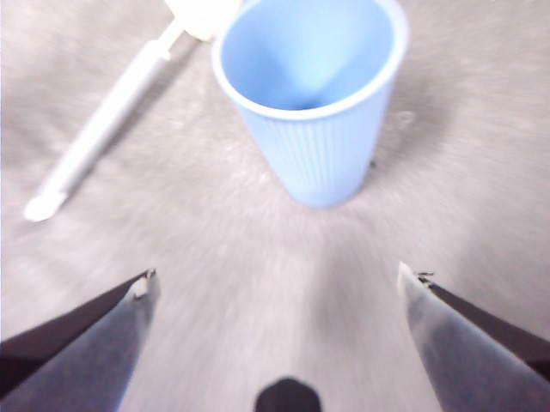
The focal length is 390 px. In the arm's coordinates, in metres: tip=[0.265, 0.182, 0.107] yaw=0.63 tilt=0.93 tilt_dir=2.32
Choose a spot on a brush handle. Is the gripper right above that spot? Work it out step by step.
Brush handle: pixel (103, 128)
Where the gripper would land: (305, 341)
Gap right in the image: about -0.152 m
Gap up in the image: about 0.158 m
Image right, in the arm's axes = (cos(yaw), sin(yaw)) = (cos(0.63), sin(0.63)) = (0.808, 0.589)
Image up, in the arm's axes = (-sin(yaw), cos(yaw)) = (-0.589, 0.808)
Move = gap right * image right + gap up * image up = -0.152 * (0.808, 0.589) + 0.158 * (-0.589, 0.808) = (-0.216, 0.038) m
Goal = tip + move = (0.265, 0.182) + (-0.216, 0.038) = (0.049, 0.220) m
Length of the move = sqrt((-0.216)^2 + 0.038^2) = 0.219 m
Lined up (within 0.02 m)? 0.219 >= 0.02, so no
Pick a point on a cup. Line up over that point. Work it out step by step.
Cup: pixel (314, 112)
Where the gripper would land: (305, 341)
Gap right in the image: about 0.014 m
Gap up in the image: about 0.060 m
Image right, in the arm's axes = (cos(yaw), sin(yaw)) = (cos(0.63), sin(0.63)) = (0.808, 0.589)
Image up, in the arm's axes = (-sin(yaw), cos(yaw)) = (-0.589, 0.808)
Move = gap right * image right + gap up * image up = 0.014 * (0.808, 0.589) + 0.060 * (-0.589, 0.808) = (-0.024, 0.057) m
Goal = tip + move = (0.265, 0.182) + (-0.024, 0.057) = (0.241, 0.239) m
Length of the move = sqrt((-0.024)^2 + 0.057^2) = 0.062 m
Lined up before moving (within 0.02 m)? 0.062 >= 0.02, so no
